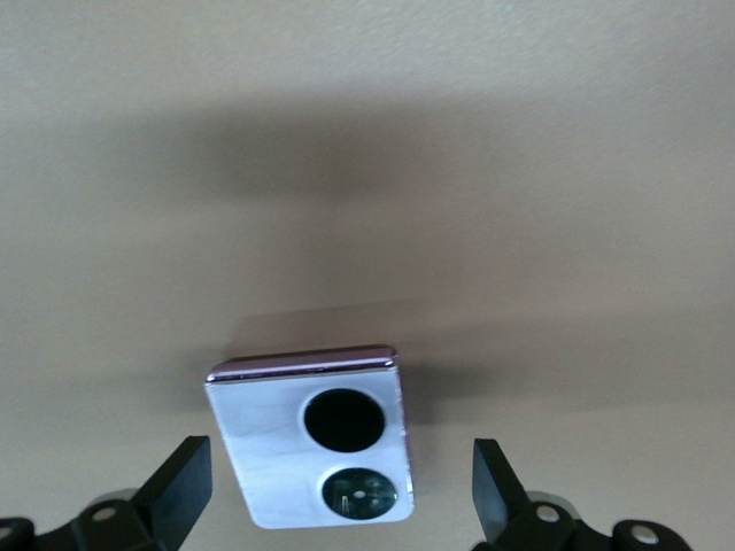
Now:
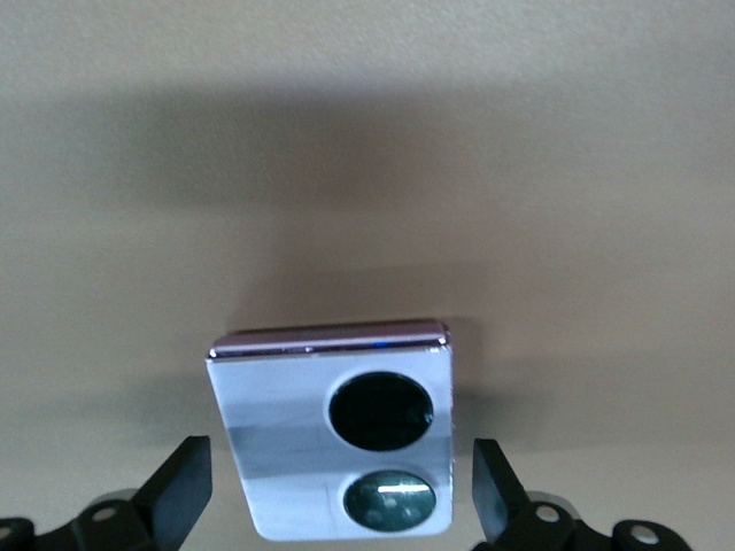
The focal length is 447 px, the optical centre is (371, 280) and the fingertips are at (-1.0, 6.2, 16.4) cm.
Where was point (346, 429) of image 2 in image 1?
[318, 435]
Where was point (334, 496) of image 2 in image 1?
[314, 490]
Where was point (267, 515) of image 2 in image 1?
[261, 508]
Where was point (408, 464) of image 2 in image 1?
[370, 463]
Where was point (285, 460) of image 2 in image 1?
[272, 462]
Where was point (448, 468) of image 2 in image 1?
[404, 466]
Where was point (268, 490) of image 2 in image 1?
[260, 486]
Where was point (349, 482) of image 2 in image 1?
[325, 478]
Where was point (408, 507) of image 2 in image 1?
[374, 498]
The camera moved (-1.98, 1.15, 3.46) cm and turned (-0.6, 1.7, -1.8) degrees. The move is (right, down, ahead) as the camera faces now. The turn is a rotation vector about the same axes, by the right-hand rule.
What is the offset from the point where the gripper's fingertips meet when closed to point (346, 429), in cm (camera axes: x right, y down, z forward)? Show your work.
In image 1: (318, 435)
Lens distortion: small
Without the rotation = (318, 435) rotated by (0.6, -1.7, 1.8) degrees = (300, 428)
Parallax in x = 300 − 346 = -46 px
Pixels from centre = 300 − 371 = -71 px
Depth = (focal length × move right − pixels from centre × move ahead) ÷ parallax = (447 × (-1.98) − (-71) × 3.46) ÷ (-46) = (-885.06 − (-245.66)) ÷ (-46) = -639.4 ÷ (-46) = 13.9 cm
Right of the camera = (x − centre x) × depth ÷ focal length = (346 − 371) × 13.9 ÷ 447 = -0.8 cm
Down from the camera = (y − centre y) × depth ÷ focal length = (429 − 280) × 13.9 ÷ 447 = 4.6 cm
Offset = (right, down, depth) − fingertips = (-0.8, 4.6, 13.9) − (-1.0, 6.2, 16.4) = (0.2, -1.6, -2.5) cm
Would closing now pinch that exact spot? maybe
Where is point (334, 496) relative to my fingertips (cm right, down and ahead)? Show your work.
In image 1: (314, 490)
Lens distortion: small
Without the rotation = (314, 490) rotated by (0.6, -1.7, 1.8) degrees = (294, 483)
Parallax in x = 294 − 334 = -40 px
Pixels from centre = 294 − 371 = -77 px
Depth = (focal length × move right − pixels from centre × move ahead) ÷ parallax = (447 × (-1.98) − (-77) × 3.46) ÷ (-40) = (-885.06 − (-266.42)) ÷ (-40) = -618.64 ÷ (-40) = 15.5 cm
Right of the camera = (x − centre x) × depth ÷ focal length = (334 − 371) × 15.5 ÷ 447 = -1.3 cm
Down from the camera = (y − centre y) × depth ÷ focal length = (496 − 280) × 15.5 ÷ 447 = 7.5 cm
Offset = (right, down, depth) − fingertips = (-1.3, 7.5, 15.5) − (-1.0, 6.2, 16.4) = (-0.3, 1.3, -0.9) cm
Would closing now pinch that exact spot? maybe
